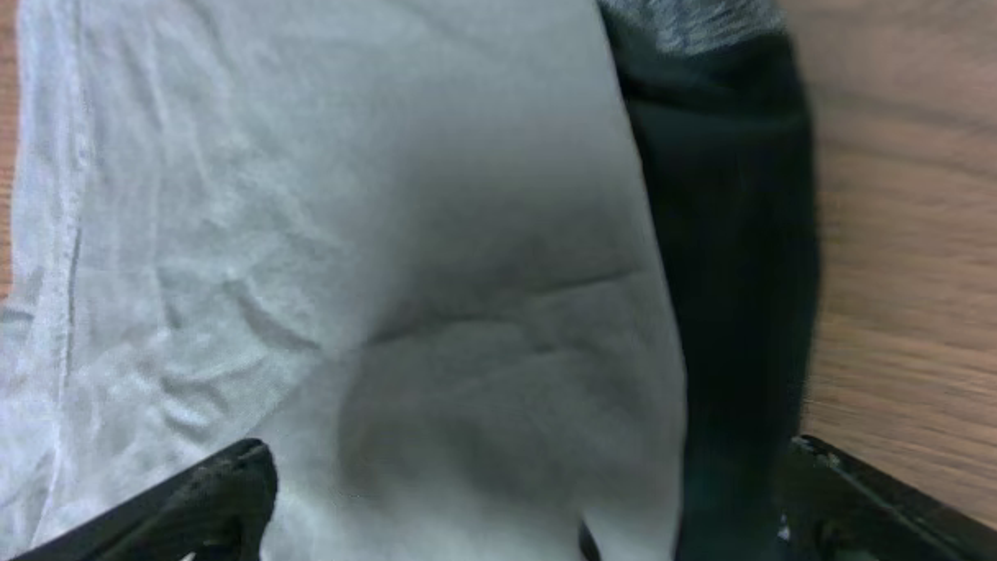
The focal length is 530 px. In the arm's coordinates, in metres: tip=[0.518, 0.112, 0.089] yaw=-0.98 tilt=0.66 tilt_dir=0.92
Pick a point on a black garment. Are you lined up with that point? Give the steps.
Black garment: at (715, 104)
Going straight down, the gripper lands at: (591, 418)
Error right in the image ≈ 0.043 m
Error up in the image ≈ 0.099 m
Image right, in the arm's axes = (cos(yaw), sin(yaw)) = (cos(-0.98), sin(-0.98)) = (0.557, -0.830)
Image up, in the arm's axes = (-sin(yaw), cos(yaw)) = (0.830, 0.557)
Move = error right × image right + error up × image up = 0.043 × (0.557, -0.830) + 0.099 × (0.830, 0.557) = (0.106, 0.019) m
Target = tip + move = (0.518, 0.112) + (0.106, 0.019) = (0.624, 0.131) m
Distance to move = √(0.106² + 0.019²) = 0.108 m
Lined up (within 0.02 m)? 0.108 ≥ 0.02, so no
